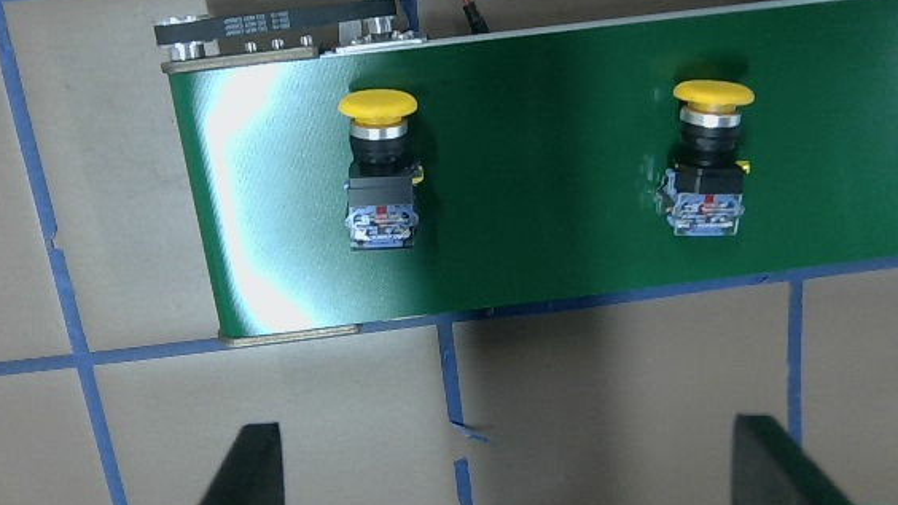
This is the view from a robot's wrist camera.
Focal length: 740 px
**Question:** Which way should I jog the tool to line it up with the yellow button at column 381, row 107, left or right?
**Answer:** left

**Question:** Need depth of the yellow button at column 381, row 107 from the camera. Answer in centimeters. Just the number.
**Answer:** 36.2

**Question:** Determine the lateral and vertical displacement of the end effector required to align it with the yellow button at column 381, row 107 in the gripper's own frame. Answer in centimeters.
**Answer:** 4.5 to the left and 6.5 up

